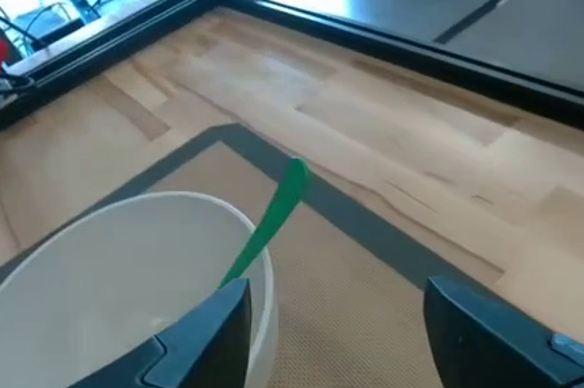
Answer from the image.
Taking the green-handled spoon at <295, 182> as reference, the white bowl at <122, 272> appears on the left side in the photo.
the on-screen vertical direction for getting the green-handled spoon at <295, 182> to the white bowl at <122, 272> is down
